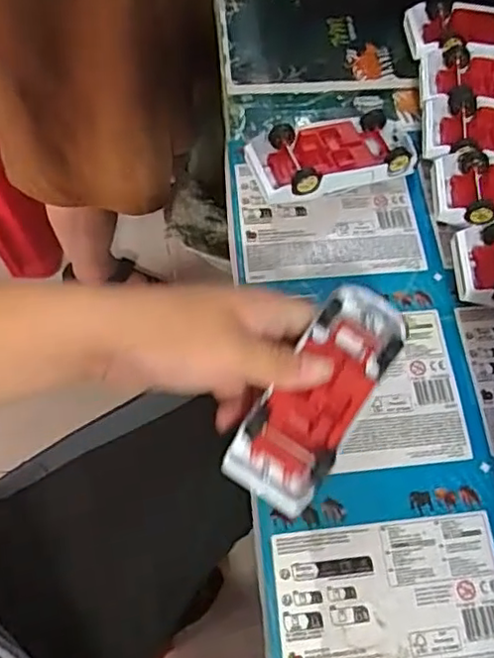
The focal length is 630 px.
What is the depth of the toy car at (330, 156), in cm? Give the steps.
Edge pixels: (251, 173), (408, 133)
Actual size: about 12.3 cm
Apparent size = sqrt((408 - 251)^2 + (173 - 133)^2) = 162 px
Depth = focal length * actual size / apparent size = 630 * 12.3 / 162 = 47.8 cm
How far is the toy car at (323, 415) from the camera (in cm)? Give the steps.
Edge pixels: (382, 295), (258, 498)
Actual size: about 13.8 cm
Apparent size = sqrt((382 - 258)^2 + (498 - 295)^2) = 238 px
Depth = focal length * actual size / apparent size = 630 * 13.8 / 238 = 36.5 cm
